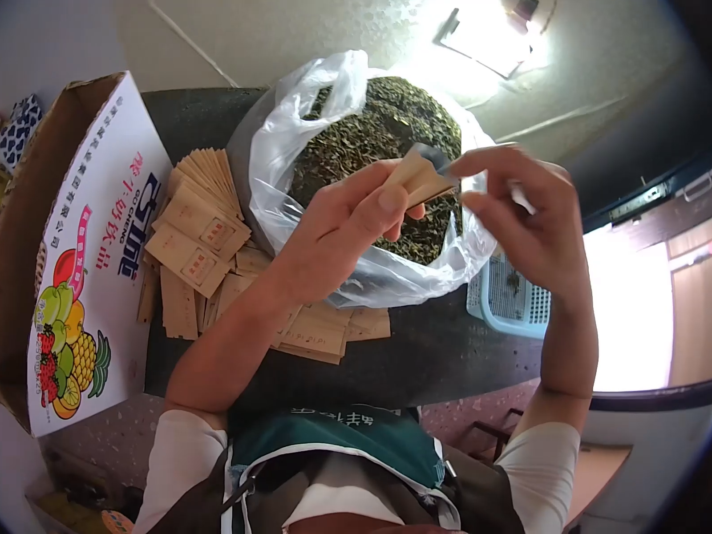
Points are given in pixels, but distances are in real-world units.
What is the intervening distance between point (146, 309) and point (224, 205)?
0.19 metres

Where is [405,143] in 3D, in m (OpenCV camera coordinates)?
(0.068, -0.160, 0.328)

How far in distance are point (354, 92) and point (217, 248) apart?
0.25 meters

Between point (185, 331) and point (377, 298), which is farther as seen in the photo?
point (185, 331)

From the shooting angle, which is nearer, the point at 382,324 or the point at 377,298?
the point at 377,298

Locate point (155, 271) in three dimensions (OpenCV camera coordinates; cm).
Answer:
(-26.3, 0.9, 29.1)

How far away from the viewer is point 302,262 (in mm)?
172

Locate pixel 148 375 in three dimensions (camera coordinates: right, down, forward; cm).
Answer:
(-30.8, 17.2, 30.2)

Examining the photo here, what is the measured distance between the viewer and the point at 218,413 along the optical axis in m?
0.25

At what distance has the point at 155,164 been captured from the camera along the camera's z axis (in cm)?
25.7

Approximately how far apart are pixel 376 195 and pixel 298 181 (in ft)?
0.47

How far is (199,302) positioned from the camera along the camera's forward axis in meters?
0.33

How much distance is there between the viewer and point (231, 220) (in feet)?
0.99

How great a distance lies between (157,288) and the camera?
0.30 meters

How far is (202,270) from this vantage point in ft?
1.00

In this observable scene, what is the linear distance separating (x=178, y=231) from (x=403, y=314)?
0.35 m

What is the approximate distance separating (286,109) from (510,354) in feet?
1.86

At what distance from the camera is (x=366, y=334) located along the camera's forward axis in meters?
0.40

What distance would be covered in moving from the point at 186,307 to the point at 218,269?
7.6cm

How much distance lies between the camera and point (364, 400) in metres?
0.38
